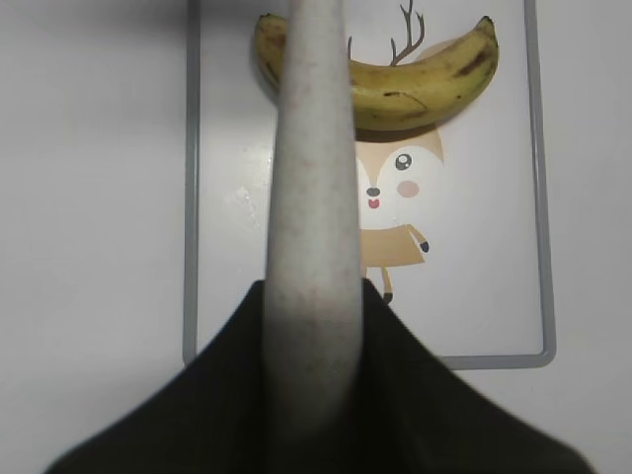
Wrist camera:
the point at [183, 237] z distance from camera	12 inches
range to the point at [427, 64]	11 inches
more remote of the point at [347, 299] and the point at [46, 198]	the point at [46, 198]
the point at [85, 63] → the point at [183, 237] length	5 inches
